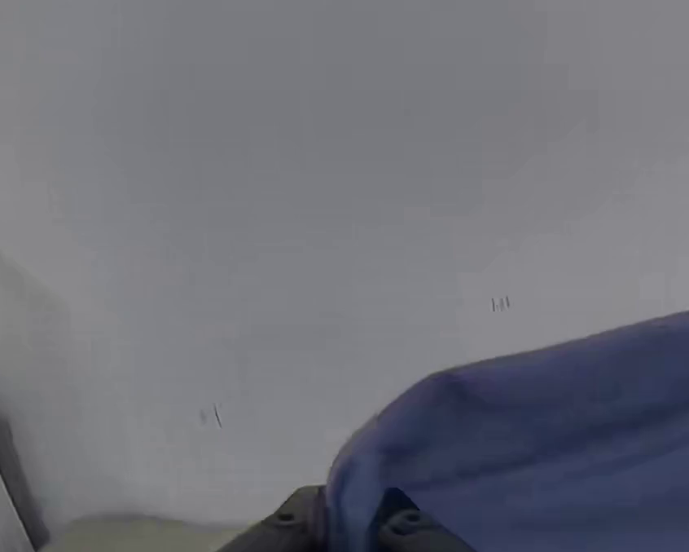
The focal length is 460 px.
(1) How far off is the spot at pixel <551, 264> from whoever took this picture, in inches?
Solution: roughly 34.7 in
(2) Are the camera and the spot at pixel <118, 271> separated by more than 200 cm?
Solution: no
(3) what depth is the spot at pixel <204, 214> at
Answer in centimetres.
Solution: roughly 90.7 cm
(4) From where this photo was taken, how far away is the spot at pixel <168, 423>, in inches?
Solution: roughly 38.3 in
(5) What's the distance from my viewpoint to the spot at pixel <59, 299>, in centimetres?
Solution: roughly 94.9 cm
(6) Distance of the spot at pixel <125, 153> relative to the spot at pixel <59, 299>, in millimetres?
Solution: roughly 374 mm
